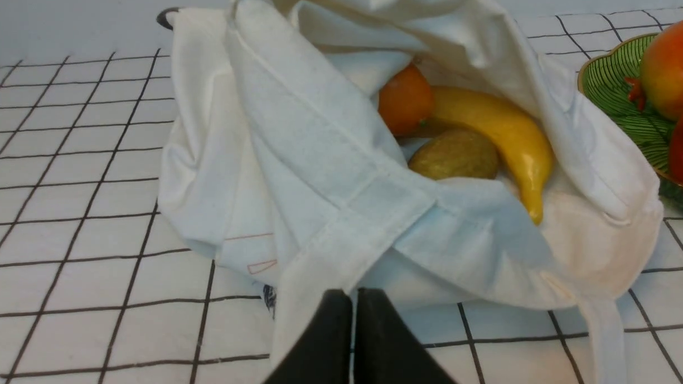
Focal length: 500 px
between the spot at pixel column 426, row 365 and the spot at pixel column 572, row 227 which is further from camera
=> The spot at pixel column 572, row 227.
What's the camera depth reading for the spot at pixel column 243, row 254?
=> 25.0 cm.
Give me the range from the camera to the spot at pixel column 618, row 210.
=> 28.7 cm.
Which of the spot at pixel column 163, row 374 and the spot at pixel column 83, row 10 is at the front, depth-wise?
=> The spot at pixel column 163, row 374.
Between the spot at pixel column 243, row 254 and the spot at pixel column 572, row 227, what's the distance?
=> 19.2 cm.
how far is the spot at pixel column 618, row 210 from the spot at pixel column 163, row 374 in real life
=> 26.8 cm.
